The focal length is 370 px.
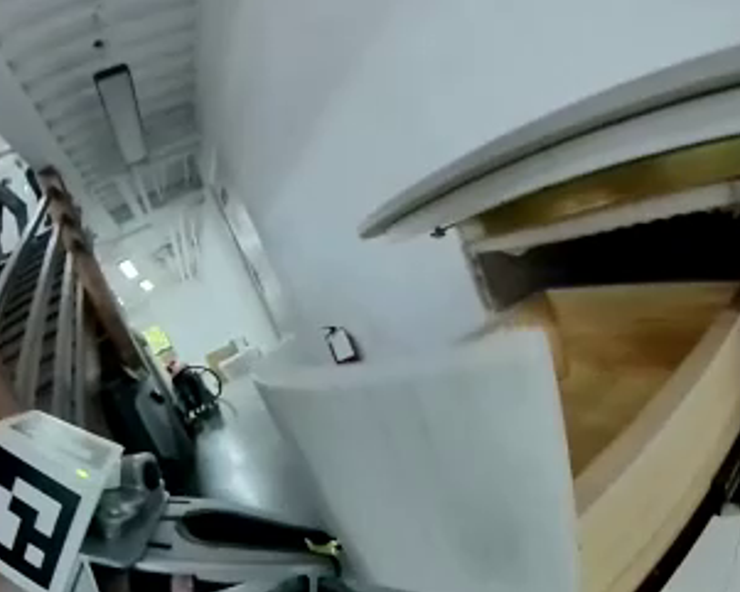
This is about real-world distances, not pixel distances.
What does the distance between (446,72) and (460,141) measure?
16.4 centimetres

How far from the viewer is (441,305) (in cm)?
124.1

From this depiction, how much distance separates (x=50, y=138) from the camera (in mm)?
1938

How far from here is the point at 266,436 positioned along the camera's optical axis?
2.097 m

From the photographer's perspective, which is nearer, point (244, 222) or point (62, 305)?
point (62, 305)

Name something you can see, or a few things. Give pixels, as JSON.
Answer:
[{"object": "open drawer", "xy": [647, 394]}]

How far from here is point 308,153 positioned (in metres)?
1.607

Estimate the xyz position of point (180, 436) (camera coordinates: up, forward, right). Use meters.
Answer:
(-0.882, 2.124, -1.256)

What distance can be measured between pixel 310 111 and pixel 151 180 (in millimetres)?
2807

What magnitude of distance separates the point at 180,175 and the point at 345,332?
299.1cm

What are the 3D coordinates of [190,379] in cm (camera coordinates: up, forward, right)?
(-78.3, 342.0, -181.7)

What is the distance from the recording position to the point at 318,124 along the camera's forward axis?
144.0cm

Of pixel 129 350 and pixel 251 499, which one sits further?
pixel 129 350

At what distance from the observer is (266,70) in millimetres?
1581

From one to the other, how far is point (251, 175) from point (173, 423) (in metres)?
1.681

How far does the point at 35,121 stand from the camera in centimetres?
171.3

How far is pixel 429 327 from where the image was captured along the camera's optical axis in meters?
1.346

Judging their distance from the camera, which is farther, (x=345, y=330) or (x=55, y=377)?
(x=345, y=330)
